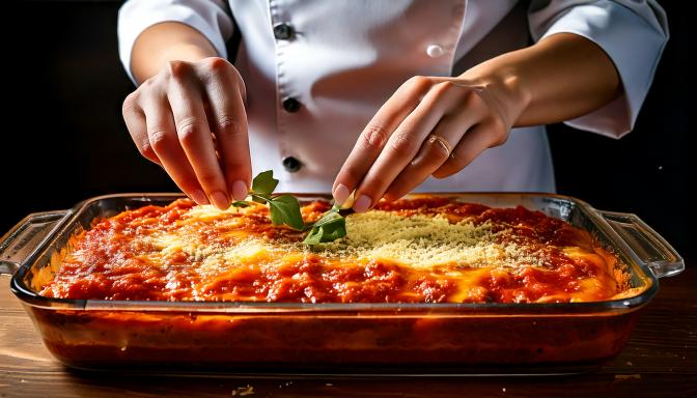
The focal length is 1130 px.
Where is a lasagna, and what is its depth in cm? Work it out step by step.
Position in the image: (339, 265)
Edge pixels: (61, 261), (613, 257)
Size in the image = √((613 − 61)² + (261 − 257)²) = 552 px
Real size ≈ 33.5 cm
Depth = focal length × real size ÷ size in the image = 1130 × 33.5 ÷ 552 = 68.6 cm
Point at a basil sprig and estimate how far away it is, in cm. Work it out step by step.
Position in the image: (293, 211)
Edge pixels: (252, 189), (341, 236)
Size in the image = √((341 − 252)² + (236 − 189)²) = 101 px
Real size ≈ 6.4 cm
Depth = focal length × real size ÷ size in the image = 1130 × 6.4 ÷ 101 = 71.6 cm
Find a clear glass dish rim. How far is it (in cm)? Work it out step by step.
Position in the image: (327, 306)
Edge pixels: (10, 280), (653, 280)
Size in the image = 653 − 10 = 643 px
Real size ≈ 33.2 cm
Depth = focal length × real size ÷ size in the image = 1130 × 33.2 ÷ 643 = 58.3 cm
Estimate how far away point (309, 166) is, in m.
0.894
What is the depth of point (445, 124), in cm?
68.1
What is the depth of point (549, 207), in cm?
79.6
